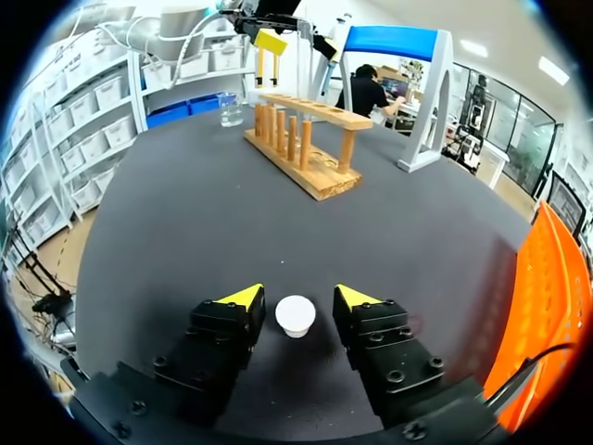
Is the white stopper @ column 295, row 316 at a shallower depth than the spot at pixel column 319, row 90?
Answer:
yep
